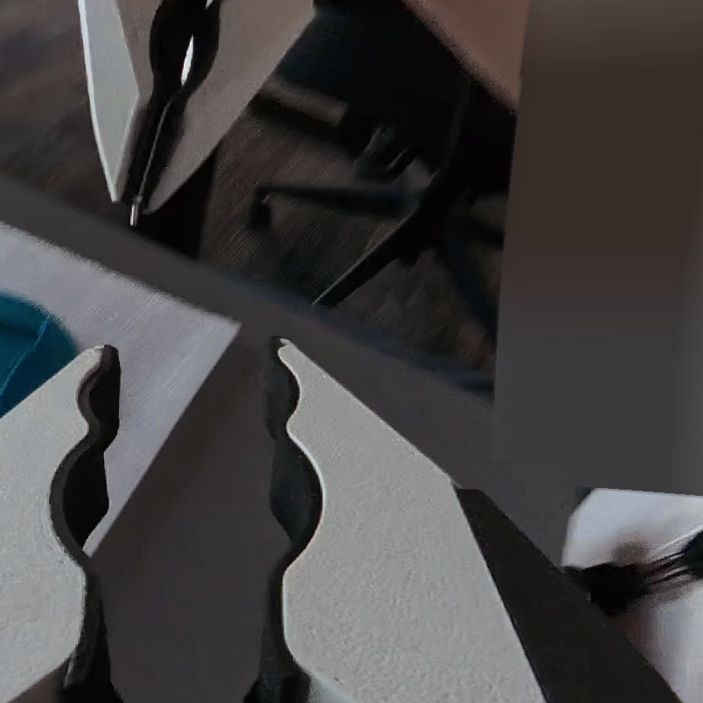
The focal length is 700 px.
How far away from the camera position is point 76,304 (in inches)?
10.35

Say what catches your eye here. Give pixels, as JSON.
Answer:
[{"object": "thin dark pin", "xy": [132, 216]}]

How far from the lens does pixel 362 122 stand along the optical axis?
1.77 m

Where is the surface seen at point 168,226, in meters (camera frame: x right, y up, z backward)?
(-0.212, 0.139, -0.781)

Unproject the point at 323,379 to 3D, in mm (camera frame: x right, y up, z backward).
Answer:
(-6, -5, -120)

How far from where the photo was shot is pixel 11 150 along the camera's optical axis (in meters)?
1.43

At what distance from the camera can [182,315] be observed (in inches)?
10.89

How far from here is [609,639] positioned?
3.11 inches

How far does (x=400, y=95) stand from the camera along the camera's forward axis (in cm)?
105.6

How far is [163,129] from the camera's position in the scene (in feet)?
0.56

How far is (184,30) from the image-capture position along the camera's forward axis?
7.62 inches
